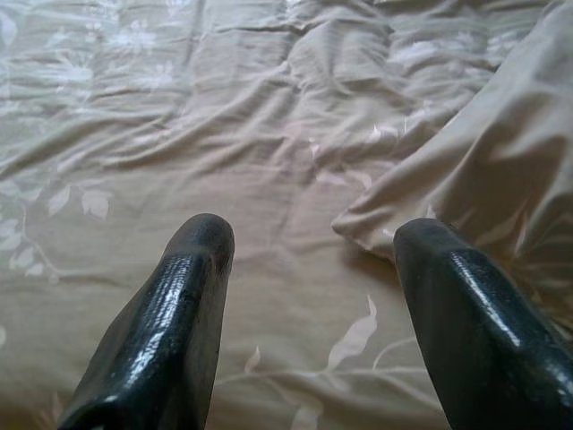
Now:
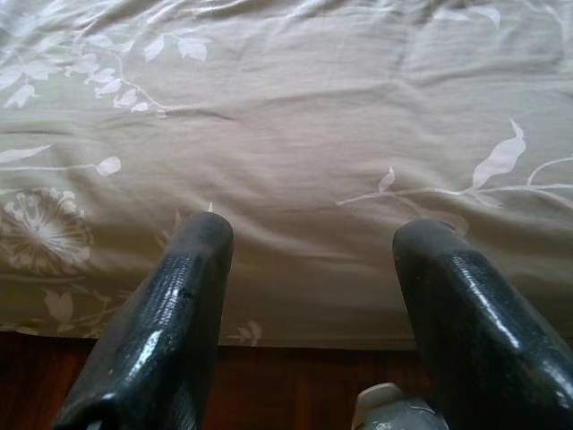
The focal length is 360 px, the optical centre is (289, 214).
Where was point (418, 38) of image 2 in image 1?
[301, 200]
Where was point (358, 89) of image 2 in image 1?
[240, 257]
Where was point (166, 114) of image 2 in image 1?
[59, 279]
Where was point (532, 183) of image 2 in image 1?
[377, 366]
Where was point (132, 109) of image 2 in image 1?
[27, 272]
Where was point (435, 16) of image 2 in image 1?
[318, 178]
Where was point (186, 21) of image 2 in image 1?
[93, 172]
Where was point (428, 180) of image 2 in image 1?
[290, 360]
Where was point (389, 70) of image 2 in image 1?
[271, 235]
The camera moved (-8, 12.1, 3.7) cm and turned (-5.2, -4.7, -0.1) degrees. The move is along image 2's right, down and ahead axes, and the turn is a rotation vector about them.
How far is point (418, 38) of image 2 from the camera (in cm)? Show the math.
In image 1: (301, 200)
Lens distortion: small
Without the rotation = (301, 200) rotated by (5.2, 4.7, 0.1) degrees = (331, 167)
Disparity in y = 167 − 38 = 129 px
Pixels from centre = 167 − 214 = -47 px
Depth = (focal length × move down − pixels from centre × move ahead) ÷ disparity = (360 × 12.1 − (-47) × 3.7) ÷ 129 = (4356 − (-173.9)) ÷ 129 = 4529.9 ÷ 129 = 35.1 cm
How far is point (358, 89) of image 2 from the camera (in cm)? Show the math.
In image 1: (240, 257)
Lens distortion: small
Without the rotation = (240, 257) rotated by (5.2, 4.7, 0.1) degrees = (270, 224)
Disparity in y = 224 − 89 = 135 px
Pixels from centre = 224 − 214 = 10 px
Depth = (focal length × move down − pixels from centre × move ahead) ÷ disparity = (360 × 12.1 − 10 × 3.7) ÷ 135 = (4356 − 37) ÷ 135 = 4319 ÷ 135 = 32.0 cm
